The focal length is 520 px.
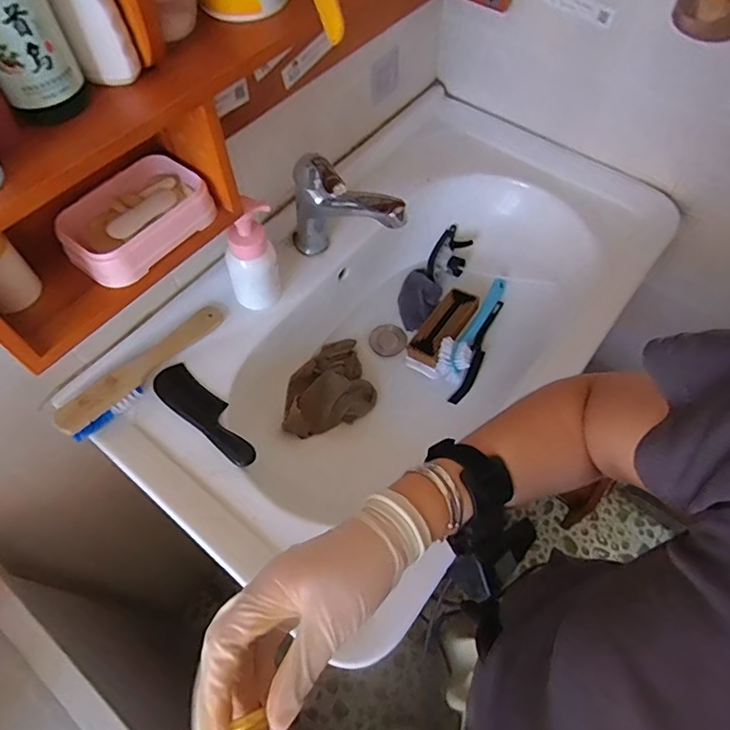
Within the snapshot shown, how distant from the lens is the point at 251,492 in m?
0.60

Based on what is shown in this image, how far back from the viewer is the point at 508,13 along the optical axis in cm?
77.2

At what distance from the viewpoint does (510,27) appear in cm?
79.3

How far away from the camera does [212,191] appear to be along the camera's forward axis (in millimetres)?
524

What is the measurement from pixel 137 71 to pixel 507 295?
0.61 meters

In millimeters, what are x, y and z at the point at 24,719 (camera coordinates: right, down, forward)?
(-341, 356, 524)

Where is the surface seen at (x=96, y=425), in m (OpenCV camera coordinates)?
(-0.316, 0.071, 0.614)

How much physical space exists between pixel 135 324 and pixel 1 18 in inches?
15.24

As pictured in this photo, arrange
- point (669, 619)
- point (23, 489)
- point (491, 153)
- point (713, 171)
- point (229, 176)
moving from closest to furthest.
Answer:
point (669, 619) < point (229, 176) < point (23, 489) < point (713, 171) < point (491, 153)

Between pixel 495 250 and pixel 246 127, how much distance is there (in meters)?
0.43

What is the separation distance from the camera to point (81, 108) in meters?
0.41

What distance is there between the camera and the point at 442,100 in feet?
3.12

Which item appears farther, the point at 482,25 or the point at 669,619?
the point at 482,25

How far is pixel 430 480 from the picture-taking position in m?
0.34

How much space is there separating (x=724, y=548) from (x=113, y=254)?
47.7cm

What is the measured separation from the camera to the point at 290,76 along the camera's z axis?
25.01 inches

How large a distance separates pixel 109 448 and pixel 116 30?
0.43 meters

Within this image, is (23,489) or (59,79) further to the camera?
(23,489)

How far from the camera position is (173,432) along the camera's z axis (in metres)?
0.63

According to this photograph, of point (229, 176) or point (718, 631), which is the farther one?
point (229, 176)

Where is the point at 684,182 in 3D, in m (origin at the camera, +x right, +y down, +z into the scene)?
(0.486, -0.278, 0.795)

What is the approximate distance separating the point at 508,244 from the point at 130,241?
59.4 centimetres

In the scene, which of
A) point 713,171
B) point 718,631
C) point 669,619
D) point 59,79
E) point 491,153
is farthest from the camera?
point 491,153
